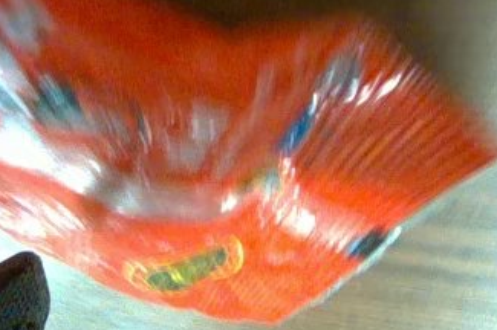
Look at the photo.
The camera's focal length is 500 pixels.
Which side of the fingers is the orange snack pack on, and how far over in metres? -> That's 0.016m to the left.
Approach-axis distance from fingertips to the orange snack pack, please. Answer in metres. -> 0.013m or so.
